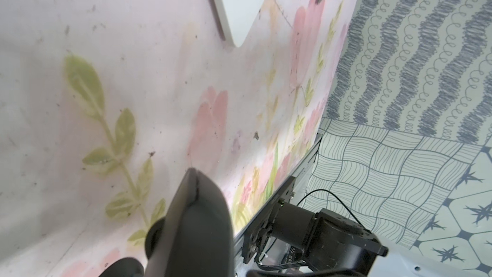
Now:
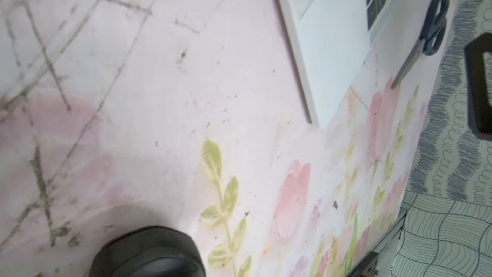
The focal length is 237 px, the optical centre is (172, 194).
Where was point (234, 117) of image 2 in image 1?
[111, 23]
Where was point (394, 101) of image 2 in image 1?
[317, 20]
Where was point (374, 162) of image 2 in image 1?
[296, 89]
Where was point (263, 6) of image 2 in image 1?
out of view
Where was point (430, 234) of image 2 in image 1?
[337, 156]
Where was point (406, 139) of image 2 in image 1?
[326, 65]
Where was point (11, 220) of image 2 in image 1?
out of view
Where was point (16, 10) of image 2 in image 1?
out of view
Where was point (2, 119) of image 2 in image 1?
out of view
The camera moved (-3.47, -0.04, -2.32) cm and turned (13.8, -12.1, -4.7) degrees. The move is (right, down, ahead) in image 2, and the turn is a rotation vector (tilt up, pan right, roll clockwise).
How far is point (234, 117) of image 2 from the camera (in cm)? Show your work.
Match in image 1: (111, 23)
Lens distortion: small, but non-square pixels can throw off triangulation
Depth ~ 14.1 cm
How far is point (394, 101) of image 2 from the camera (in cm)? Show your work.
Match in image 1: (317, 20)
Lens distortion: small, but non-square pixels can throw off triangulation
Depth ~ 31.0 cm
